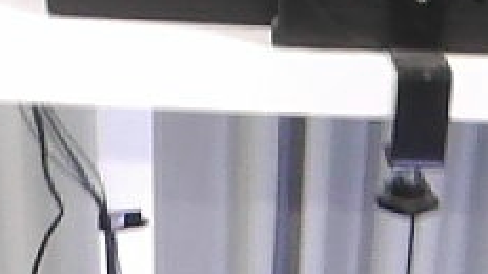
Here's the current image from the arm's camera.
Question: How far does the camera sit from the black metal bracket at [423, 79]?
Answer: 53.5 centimetres

